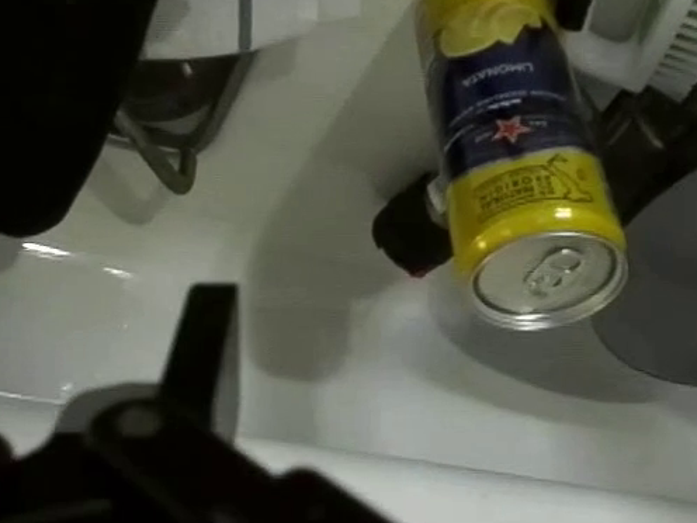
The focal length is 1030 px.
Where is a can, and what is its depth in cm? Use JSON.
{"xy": [529, 198], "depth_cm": 33.6}
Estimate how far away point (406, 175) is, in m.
0.52
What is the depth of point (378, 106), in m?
0.48
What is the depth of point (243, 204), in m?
0.53
